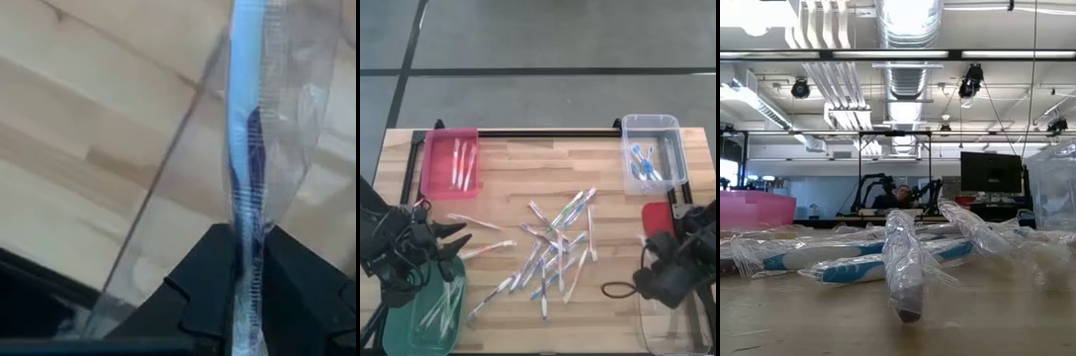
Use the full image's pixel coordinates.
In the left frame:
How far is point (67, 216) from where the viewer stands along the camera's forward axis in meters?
0.34

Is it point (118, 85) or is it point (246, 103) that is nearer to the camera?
point (246, 103)

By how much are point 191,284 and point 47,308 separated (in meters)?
0.33

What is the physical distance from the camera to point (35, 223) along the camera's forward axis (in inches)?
13.70

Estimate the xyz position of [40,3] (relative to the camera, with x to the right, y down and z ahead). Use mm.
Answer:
(-87, -111, 292)

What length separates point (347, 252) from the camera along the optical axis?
1.068 feet

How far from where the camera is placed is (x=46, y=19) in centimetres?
29.6

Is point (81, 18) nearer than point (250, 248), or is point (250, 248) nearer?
point (250, 248)

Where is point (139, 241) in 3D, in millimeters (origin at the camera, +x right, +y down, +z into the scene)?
(-28, 47, 342)

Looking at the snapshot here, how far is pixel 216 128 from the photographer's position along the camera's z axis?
0.31 meters

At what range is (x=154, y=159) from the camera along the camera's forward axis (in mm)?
320

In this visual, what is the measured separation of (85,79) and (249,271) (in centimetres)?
24.1

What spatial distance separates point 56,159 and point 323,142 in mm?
187

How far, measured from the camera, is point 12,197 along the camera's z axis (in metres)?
0.34

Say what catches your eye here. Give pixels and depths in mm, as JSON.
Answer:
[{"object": "handle", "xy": [250, 208], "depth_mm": 94}]

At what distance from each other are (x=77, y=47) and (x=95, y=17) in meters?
0.02

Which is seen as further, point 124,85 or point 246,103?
point 124,85

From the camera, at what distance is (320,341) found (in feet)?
0.20
